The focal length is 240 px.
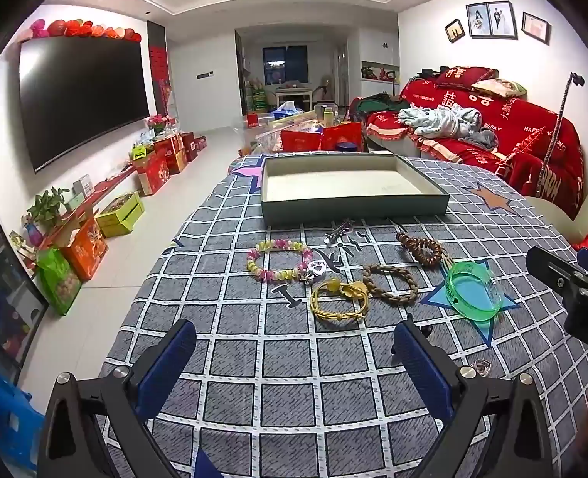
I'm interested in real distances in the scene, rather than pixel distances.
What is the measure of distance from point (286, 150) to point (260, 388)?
89.3 cm

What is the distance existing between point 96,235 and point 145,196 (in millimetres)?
890

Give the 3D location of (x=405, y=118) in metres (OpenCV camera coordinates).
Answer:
(0.912, -1.010, 1.640)

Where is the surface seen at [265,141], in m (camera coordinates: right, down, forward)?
(-0.116, -0.402, 0.914)

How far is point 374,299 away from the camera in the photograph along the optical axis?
211mm

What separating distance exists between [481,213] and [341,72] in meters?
5.923

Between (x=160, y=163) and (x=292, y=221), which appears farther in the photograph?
(x=160, y=163)

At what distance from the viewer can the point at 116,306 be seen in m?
0.899

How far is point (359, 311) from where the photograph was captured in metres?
0.192

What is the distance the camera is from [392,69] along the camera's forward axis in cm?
365.2

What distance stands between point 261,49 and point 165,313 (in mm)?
6423

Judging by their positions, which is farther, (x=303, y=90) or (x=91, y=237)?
(x=303, y=90)

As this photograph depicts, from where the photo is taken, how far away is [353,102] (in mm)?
2697

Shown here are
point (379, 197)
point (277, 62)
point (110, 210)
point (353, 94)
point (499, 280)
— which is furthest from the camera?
point (277, 62)

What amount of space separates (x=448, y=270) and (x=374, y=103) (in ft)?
9.807

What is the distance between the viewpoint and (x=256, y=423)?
0.410 ft

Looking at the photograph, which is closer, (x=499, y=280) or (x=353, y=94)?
(x=499, y=280)

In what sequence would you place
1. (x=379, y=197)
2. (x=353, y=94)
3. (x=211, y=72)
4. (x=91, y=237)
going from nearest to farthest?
1. (x=379, y=197)
2. (x=91, y=237)
3. (x=211, y=72)
4. (x=353, y=94)

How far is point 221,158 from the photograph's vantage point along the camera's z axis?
267.2 cm

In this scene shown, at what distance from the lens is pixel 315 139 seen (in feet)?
2.756

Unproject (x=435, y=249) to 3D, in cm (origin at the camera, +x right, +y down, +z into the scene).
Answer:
(16.5, 1.0, 24.4)

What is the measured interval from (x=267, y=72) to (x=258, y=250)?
6204 millimetres

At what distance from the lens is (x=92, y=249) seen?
1.104 m
